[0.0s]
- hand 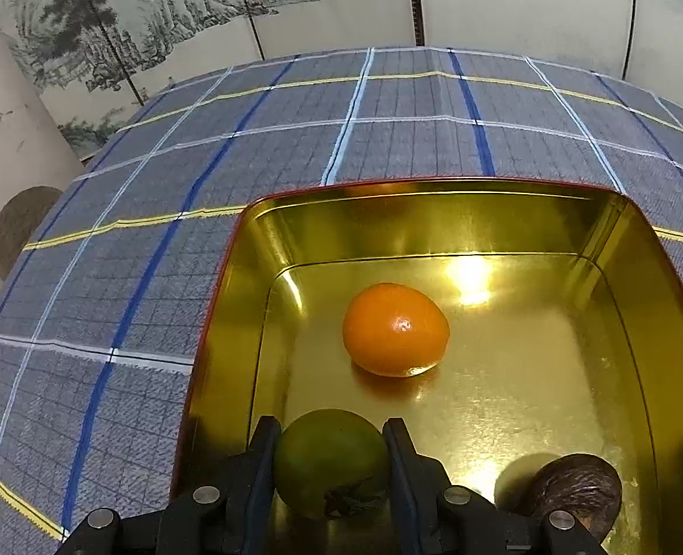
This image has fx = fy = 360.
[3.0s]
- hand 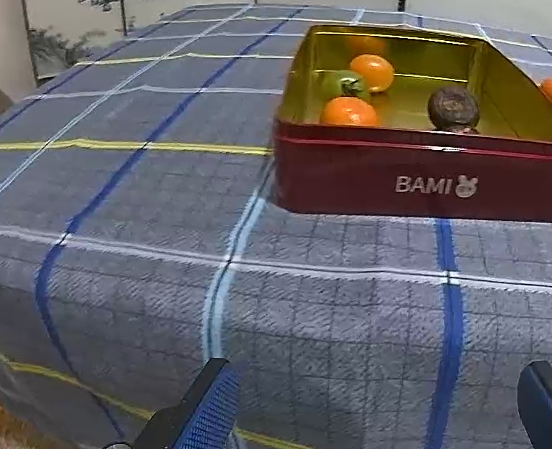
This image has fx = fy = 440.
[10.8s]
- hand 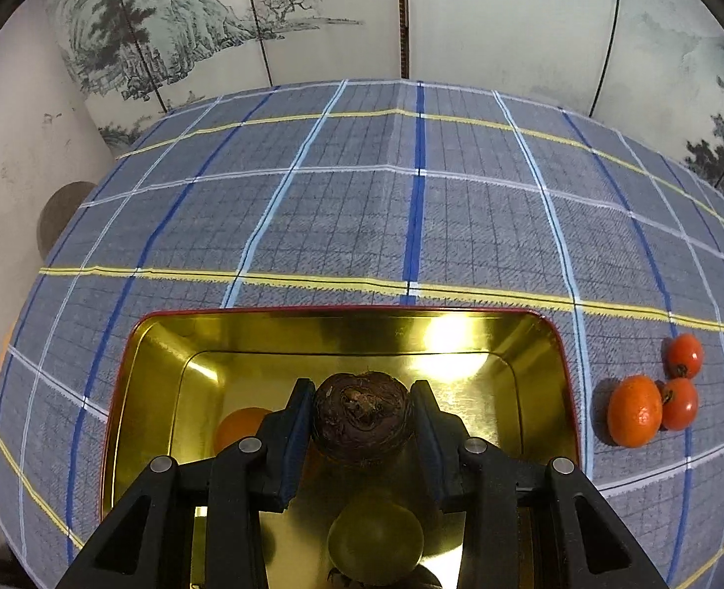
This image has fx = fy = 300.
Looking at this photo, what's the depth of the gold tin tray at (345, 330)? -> 4.7 inches
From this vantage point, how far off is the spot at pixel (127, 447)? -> 3.5 inches
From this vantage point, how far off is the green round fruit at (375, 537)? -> 3.0 inches
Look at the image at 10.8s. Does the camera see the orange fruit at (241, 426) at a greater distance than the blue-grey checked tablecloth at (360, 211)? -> no
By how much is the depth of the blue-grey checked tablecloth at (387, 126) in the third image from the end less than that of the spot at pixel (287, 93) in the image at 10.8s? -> 3.1 inches
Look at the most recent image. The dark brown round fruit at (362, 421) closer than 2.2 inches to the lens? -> no
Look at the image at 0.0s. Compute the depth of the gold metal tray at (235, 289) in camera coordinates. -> 5.2 inches
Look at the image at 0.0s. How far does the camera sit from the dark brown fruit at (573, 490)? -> 3.1 inches
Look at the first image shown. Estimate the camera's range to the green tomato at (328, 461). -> 3.4 inches
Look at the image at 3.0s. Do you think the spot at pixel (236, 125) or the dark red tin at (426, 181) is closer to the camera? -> the dark red tin at (426, 181)
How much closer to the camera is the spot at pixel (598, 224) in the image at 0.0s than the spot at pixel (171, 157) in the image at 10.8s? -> 5.8 inches
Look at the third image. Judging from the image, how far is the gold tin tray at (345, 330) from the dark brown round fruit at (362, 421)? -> 1.4 inches
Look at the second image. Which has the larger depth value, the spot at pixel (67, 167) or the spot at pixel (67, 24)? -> the spot at pixel (67, 24)
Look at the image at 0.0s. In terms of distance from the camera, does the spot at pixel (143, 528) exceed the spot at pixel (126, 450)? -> no
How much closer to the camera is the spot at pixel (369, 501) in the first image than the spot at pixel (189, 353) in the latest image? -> 2.0 inches
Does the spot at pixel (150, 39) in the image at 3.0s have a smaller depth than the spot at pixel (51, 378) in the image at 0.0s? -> no
